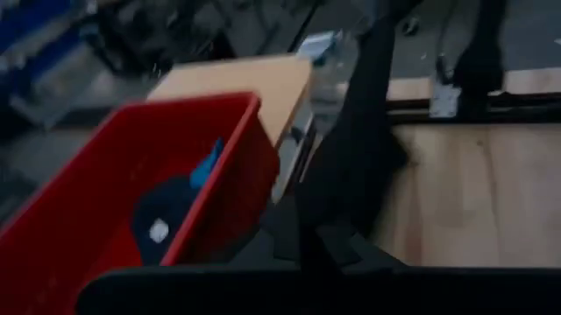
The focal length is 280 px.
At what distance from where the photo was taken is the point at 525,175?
1.707 feet

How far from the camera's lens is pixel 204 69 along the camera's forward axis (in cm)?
124.5

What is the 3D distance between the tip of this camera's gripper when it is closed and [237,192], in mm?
434

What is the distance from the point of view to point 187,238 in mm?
396

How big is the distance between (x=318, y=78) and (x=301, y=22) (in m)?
3.06

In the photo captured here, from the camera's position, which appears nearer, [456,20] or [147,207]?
[147,207]

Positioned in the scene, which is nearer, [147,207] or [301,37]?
[147,207]

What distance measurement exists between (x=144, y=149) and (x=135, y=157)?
35mm

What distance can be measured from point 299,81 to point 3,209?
2.75 metres

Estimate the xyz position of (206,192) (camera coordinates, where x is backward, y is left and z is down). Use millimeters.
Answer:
(-431, 116, 49)

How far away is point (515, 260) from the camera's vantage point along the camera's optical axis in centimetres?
43.9

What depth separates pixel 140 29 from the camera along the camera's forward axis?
3.75 meters

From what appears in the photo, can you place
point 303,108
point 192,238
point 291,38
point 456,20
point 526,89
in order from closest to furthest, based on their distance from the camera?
point 192,238 < point 526,89 < point 303,108 < point 456,20 < point 291,38

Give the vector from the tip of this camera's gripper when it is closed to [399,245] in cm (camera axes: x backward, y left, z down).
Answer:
(-40.4, -20.1, 13.6)

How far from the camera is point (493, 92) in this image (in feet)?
2.04

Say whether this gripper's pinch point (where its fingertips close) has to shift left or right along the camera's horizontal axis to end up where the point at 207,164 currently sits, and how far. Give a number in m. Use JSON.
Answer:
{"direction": "left", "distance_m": 0.198}

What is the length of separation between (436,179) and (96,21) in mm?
4417

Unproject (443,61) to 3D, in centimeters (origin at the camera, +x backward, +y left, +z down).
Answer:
(-73.5, -42.1, -25.8)

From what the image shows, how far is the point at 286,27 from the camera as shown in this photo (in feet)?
10.93

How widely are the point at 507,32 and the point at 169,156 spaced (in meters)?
2.56

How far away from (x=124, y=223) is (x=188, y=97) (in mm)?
368

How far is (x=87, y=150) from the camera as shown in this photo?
25.56 inches

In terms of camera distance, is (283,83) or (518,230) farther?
(283,83)

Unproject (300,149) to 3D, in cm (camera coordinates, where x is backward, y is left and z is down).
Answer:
(-74.3, -4.5, -2.9)

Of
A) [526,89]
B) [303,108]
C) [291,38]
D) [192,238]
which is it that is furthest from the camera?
[291,38]

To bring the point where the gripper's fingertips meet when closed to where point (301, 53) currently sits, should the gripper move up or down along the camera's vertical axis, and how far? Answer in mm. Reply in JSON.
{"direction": "up", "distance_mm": 235}

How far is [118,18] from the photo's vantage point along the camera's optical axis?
11.915 ft
